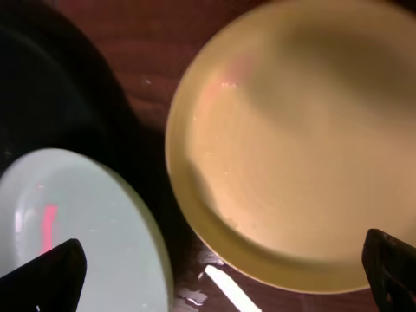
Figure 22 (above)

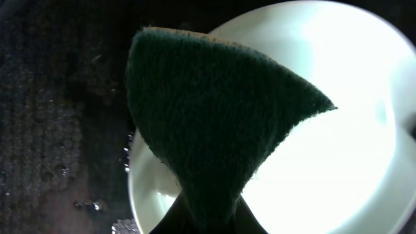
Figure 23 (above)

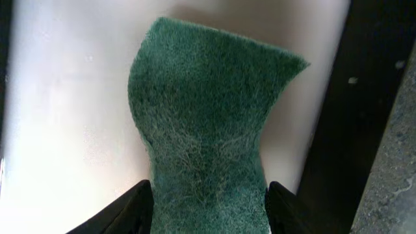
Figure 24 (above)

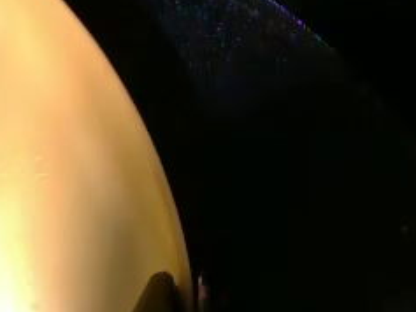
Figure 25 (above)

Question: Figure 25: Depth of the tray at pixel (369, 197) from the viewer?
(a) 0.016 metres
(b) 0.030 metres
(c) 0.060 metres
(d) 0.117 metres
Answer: (d)

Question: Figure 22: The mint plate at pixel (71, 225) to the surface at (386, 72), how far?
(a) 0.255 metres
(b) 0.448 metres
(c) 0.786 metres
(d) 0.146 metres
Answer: (a)

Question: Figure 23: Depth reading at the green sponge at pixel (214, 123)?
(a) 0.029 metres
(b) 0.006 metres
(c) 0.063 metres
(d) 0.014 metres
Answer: (c)

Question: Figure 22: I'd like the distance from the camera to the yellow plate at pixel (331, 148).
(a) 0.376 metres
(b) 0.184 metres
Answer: (b)

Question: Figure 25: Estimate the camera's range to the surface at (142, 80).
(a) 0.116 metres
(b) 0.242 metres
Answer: (a)

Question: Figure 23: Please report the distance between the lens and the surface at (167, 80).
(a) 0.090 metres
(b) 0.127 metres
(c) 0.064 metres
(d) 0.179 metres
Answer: (c)

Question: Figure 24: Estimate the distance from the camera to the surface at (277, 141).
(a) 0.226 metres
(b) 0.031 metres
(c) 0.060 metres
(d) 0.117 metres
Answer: (d)

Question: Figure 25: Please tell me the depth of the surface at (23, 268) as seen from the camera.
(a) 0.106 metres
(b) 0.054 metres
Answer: (a)

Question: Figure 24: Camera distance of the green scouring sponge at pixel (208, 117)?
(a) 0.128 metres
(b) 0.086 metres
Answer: (b)

